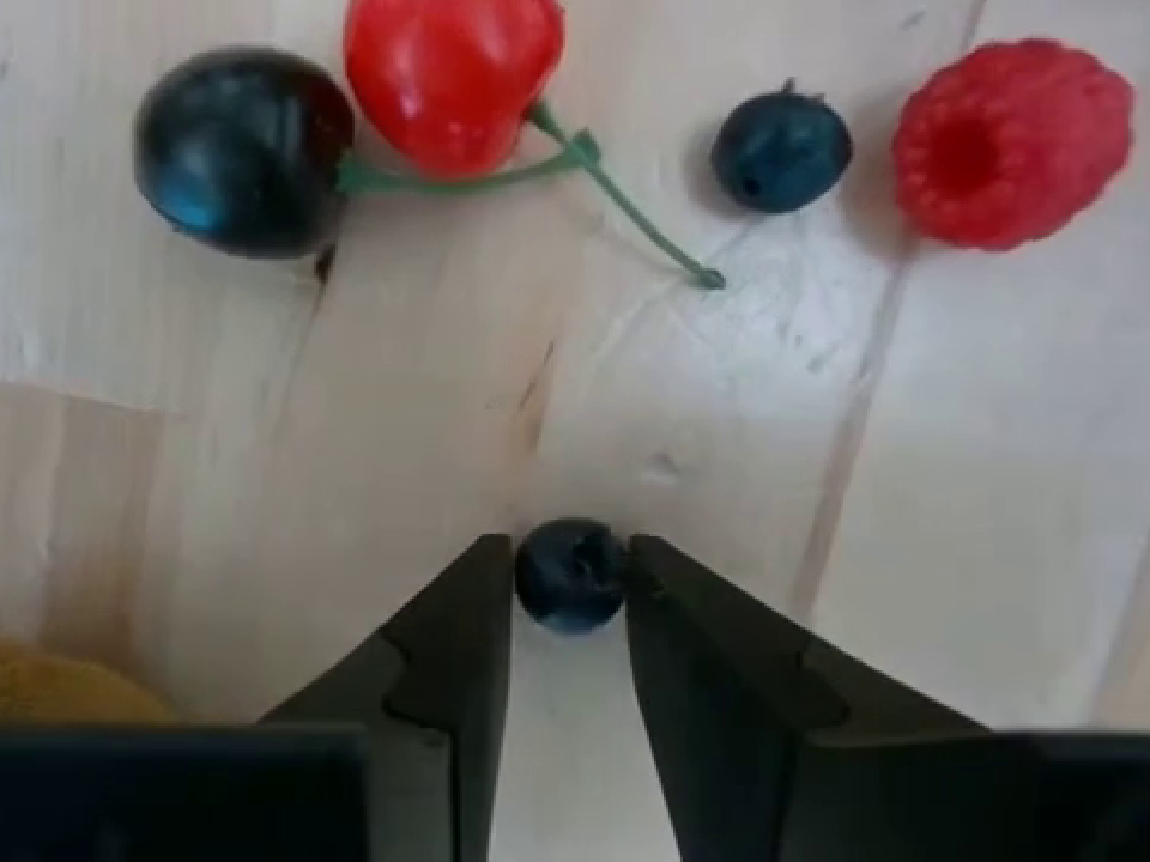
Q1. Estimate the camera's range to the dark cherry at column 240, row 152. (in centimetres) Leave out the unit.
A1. 8.4

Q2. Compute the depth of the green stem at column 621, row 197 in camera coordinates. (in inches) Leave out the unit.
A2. 4.0

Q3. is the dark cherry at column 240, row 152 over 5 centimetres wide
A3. no

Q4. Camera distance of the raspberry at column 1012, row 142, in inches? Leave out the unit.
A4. 3.3

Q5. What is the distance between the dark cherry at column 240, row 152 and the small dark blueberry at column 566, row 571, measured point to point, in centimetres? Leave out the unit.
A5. 6.4

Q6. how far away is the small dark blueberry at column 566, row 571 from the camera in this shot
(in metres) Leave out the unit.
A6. 0.103

